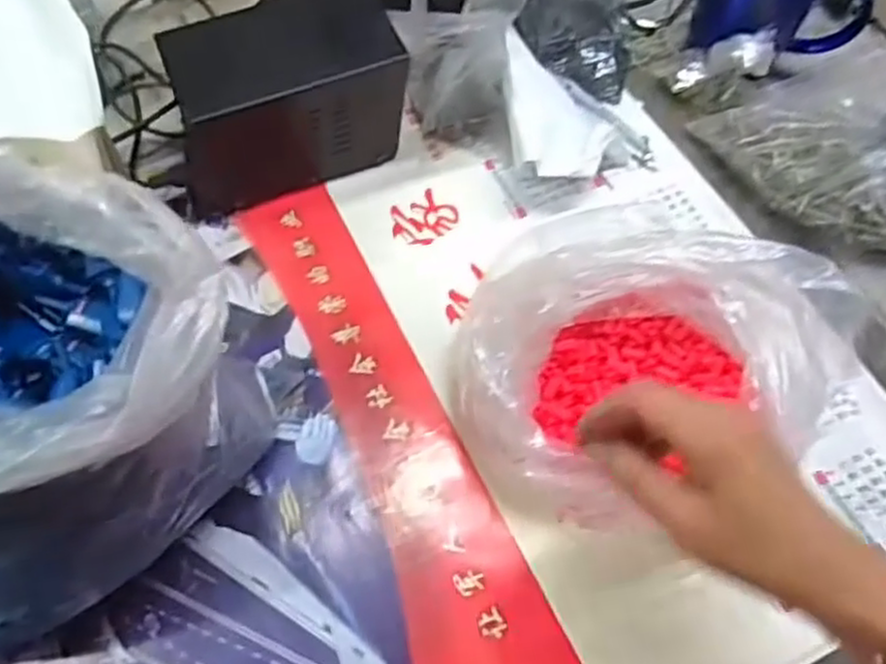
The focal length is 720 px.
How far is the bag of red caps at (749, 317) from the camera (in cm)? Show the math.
Edge pixels: (449, 364), (858, 364)
Physical size ≈ 25.6 cm
Size in pixels = 858 − 449 = 409 px
Distance from the camera = focal length × physical size / size in pixels = 720 × 25.6 / 409 = 45.1 cm
